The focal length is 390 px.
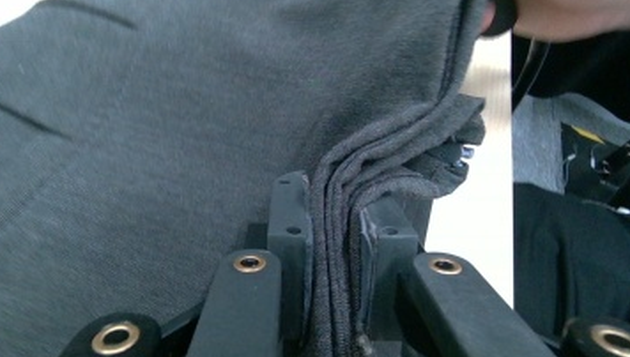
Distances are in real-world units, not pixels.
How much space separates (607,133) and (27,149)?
5.092 ft

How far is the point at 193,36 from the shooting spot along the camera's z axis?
199 millimetres

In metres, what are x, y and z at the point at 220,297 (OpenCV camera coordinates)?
(-0.015, 0.019, 0.061)

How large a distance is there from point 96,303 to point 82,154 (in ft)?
0.234

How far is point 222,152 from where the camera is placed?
6.66 inches

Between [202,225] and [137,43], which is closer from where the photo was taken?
[202,225]

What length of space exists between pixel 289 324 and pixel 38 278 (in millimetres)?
101

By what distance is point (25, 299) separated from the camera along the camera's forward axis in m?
0.120

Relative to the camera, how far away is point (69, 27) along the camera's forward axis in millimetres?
190

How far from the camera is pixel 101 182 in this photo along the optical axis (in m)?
0.155

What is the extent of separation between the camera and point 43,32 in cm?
18.8

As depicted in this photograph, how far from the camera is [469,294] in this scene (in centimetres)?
6.4

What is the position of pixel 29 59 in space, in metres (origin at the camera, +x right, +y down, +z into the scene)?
(-0.140, -0.059, 0.180)

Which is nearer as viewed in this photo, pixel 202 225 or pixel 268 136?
pixel 202 225

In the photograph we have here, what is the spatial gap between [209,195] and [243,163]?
21 millimetres

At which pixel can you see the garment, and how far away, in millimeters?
(138, 135), 169 millimeters

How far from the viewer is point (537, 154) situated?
116.5cm

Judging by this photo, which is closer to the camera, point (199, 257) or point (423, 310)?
point (423, 310)
